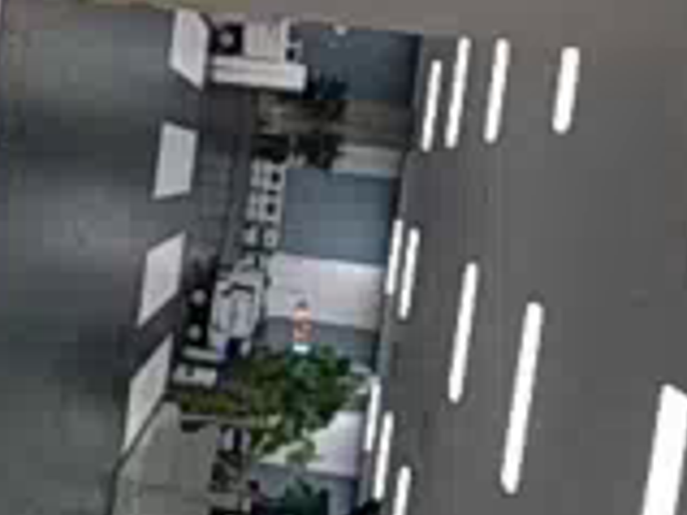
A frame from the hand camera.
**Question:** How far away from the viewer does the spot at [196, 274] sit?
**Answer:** Roughly 947.9 cm.

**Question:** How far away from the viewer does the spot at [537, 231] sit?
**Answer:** Roughly 678.3 cm.

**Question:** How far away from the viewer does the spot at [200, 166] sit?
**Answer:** Roughly 873.7 cm.

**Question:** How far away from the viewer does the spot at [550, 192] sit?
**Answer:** Roughly 655.8 cm.

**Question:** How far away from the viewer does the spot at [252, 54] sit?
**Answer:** Roughly 881.8 cm.

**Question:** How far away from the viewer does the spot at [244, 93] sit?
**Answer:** Roughly 1162.6 cm.

